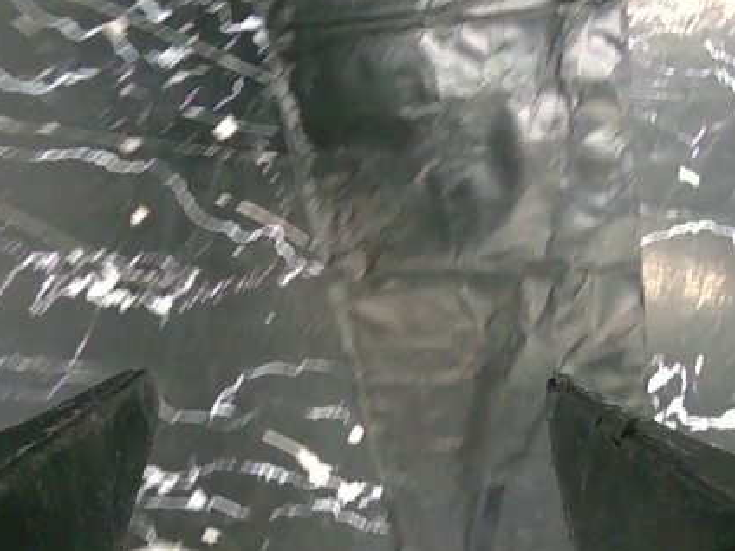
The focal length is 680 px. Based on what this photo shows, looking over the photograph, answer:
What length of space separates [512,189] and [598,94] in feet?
0.141

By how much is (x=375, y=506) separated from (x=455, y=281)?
0.373 ft

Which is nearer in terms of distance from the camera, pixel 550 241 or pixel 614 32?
pixel 614 32

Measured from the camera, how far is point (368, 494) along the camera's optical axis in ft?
0.983

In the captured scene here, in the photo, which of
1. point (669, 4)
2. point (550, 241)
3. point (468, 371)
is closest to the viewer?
point (669, 4)

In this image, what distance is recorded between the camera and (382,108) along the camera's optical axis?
0.240 meters

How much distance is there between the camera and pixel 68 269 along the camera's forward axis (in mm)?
267

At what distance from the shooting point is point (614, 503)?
0.114 meters

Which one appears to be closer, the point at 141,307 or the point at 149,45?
the point at 149,45

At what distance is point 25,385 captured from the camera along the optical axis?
0.940 feet

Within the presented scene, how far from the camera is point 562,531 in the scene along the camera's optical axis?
303 millimetres

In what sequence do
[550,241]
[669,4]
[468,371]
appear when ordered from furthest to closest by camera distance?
[468,371], [550,241], [669,4]

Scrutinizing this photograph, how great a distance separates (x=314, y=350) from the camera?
275 mm

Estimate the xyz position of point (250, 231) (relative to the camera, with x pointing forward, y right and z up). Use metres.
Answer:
(0.258, -0.045, 0.017)

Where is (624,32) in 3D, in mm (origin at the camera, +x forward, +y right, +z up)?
(228, 86, 81)

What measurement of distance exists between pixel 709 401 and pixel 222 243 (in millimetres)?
207

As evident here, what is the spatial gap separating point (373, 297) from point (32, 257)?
137 mm

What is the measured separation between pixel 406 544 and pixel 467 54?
215 millimetres

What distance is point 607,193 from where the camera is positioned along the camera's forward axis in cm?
24.8

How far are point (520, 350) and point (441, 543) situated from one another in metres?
0.104

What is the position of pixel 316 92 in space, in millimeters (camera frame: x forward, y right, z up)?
(239, -18, 64)

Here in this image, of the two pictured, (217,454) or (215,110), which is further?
(217,454)

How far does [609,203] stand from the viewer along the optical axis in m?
0.249
